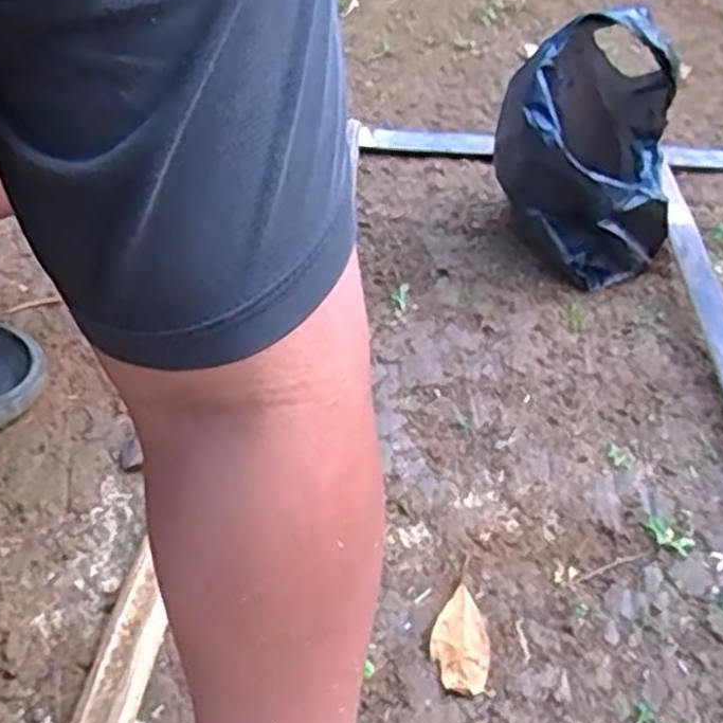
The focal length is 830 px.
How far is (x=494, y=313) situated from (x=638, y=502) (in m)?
0.22

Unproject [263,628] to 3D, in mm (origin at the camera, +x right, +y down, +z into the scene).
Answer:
(-33, 90, 279)

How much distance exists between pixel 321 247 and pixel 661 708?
40.3cm

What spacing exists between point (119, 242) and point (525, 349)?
1.748 ft

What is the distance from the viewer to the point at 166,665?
51.4 cm

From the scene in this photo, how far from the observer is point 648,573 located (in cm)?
56.0

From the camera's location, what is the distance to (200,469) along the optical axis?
0.27 m

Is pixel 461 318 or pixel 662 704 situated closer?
pixel 662 704

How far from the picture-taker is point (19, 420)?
0.64m

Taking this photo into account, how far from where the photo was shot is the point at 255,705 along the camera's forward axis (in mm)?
304

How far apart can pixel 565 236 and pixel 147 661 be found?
0.49 metres

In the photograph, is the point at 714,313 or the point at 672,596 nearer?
the point at 672,596

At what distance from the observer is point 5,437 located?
0.63 meters

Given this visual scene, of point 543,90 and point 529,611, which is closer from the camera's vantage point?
point 529,611

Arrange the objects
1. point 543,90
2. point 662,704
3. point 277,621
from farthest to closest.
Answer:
point 543,90 → point 662,704 → point 277,621

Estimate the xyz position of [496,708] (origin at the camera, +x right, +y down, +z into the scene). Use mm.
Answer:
(82, 209, 495)

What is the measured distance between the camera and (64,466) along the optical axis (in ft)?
2.02

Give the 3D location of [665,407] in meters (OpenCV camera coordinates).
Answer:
(0.248, 0.038, 0.671)

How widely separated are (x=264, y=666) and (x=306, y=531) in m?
0.06

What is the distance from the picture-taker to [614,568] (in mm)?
563

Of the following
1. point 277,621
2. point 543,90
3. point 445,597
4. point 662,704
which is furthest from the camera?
point 543,90

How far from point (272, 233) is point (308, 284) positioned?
2.0 centimetres

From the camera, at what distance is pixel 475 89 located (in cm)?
103.2
